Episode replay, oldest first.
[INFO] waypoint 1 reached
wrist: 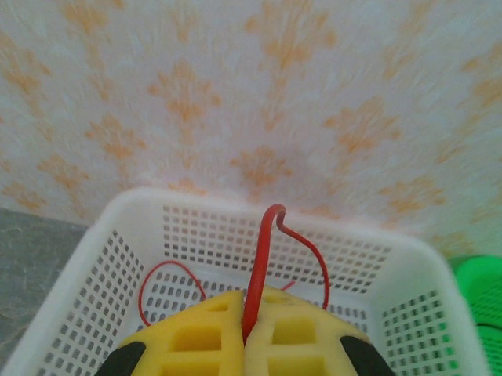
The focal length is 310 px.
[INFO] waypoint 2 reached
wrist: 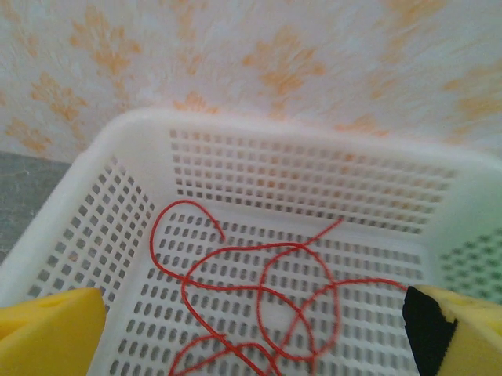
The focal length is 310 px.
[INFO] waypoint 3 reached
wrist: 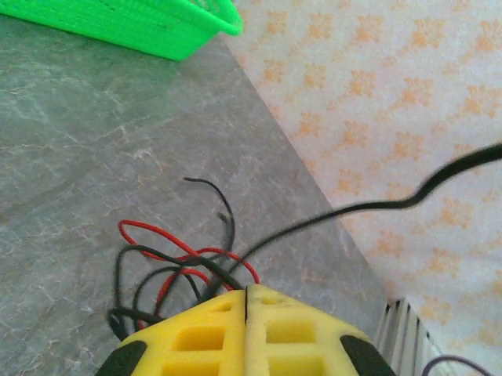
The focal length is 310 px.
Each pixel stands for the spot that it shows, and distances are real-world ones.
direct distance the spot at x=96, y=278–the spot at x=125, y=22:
0.256 m
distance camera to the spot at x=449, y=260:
0.541 m
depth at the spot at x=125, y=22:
0.315 m
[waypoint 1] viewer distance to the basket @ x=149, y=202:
0.324 m
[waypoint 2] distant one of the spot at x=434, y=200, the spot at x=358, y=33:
the spot at x=434, y=200
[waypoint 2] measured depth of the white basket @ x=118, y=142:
0.258 m
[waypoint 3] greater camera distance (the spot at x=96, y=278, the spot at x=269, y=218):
the spot at x=269, y=218
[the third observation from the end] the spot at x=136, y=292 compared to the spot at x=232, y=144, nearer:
the spot at x=232, y=144
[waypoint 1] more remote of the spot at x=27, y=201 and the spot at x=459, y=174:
the spot at x=27, y=201
